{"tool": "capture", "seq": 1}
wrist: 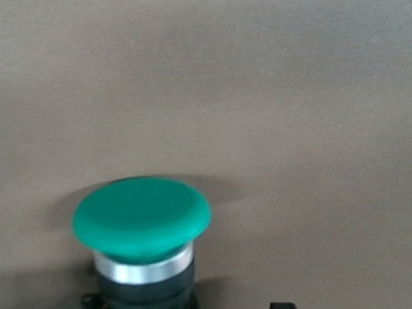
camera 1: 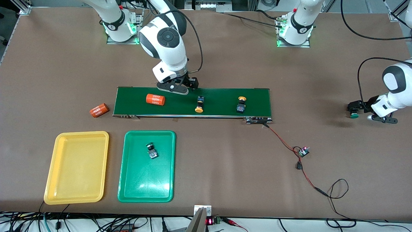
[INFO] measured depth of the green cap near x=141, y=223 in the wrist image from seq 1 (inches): 5.3
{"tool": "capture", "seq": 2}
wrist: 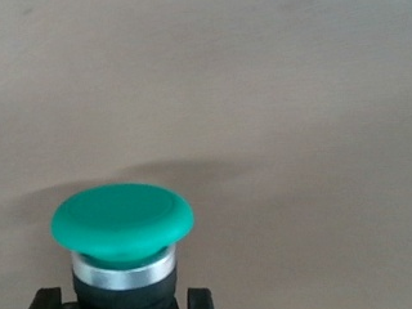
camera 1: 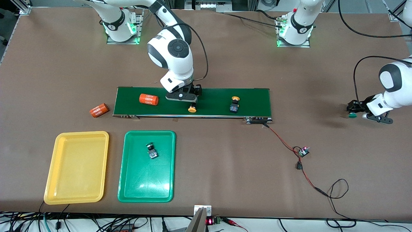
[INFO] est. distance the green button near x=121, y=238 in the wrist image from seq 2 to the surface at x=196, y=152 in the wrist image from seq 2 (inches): 2.3
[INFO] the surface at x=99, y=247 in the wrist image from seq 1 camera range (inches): 5.1
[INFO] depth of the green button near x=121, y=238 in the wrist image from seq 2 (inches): 4.9
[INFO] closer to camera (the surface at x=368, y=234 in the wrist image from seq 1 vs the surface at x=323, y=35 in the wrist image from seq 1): surface at x=323, y=35 in the wrist image from seq 1
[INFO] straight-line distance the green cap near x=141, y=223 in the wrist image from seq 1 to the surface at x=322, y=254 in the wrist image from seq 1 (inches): 2.9
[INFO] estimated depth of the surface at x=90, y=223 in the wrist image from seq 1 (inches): 5.3
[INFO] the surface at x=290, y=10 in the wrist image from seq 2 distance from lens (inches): 6.6
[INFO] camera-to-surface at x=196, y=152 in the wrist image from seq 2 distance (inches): 6.9
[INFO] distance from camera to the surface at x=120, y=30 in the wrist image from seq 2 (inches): 6.2
